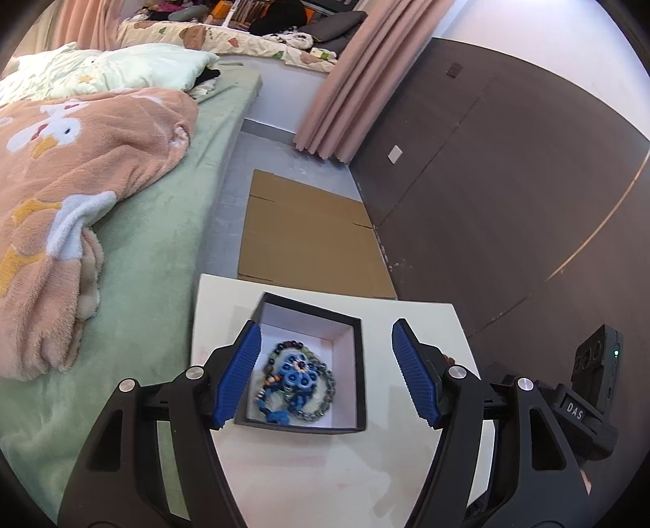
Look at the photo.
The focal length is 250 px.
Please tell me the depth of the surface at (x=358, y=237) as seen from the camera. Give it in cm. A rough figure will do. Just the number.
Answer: 126
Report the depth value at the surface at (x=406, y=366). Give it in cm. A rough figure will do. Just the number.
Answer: 9
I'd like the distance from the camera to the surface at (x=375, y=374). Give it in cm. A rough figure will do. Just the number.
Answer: 29
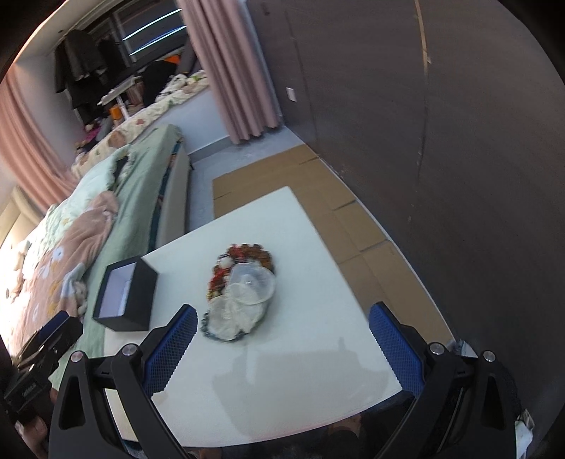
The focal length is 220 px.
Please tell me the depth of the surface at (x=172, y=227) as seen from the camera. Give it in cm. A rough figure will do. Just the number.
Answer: 86
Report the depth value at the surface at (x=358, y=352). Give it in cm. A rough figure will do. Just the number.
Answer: 20
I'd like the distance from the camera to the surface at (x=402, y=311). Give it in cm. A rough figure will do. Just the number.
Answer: 60
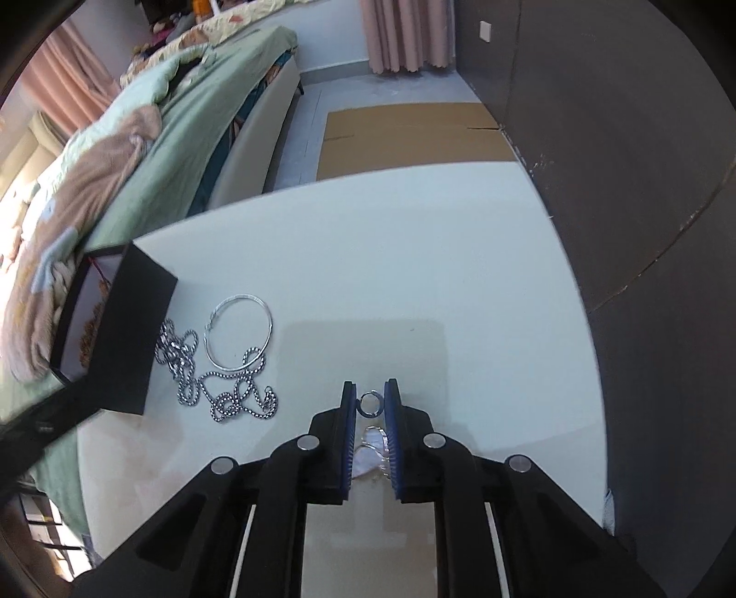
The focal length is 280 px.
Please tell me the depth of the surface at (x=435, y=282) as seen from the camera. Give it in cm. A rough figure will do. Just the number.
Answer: 16
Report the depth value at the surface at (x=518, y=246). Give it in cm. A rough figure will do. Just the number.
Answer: 16
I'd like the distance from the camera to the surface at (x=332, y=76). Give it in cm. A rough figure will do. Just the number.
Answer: 115
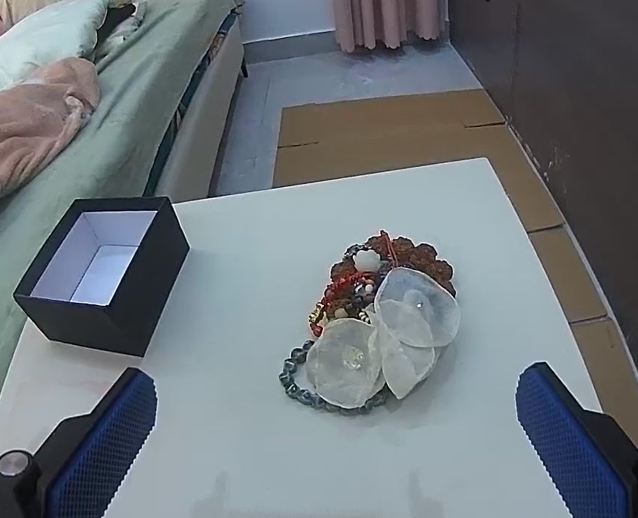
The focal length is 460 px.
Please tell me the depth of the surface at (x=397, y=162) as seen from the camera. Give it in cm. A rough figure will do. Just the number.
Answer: 118
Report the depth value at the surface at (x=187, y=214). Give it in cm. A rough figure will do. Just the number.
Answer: 43
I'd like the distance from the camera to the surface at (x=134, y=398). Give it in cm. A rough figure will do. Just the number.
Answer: 10
